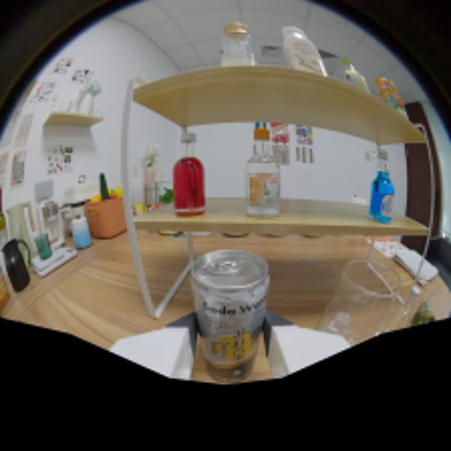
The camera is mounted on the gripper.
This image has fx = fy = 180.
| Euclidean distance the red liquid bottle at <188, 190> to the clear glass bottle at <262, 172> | 0.083 metres |
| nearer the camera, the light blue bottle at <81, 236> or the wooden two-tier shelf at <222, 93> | the wooden two-tier shelf |
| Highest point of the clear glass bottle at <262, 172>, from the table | 0.250 metres |
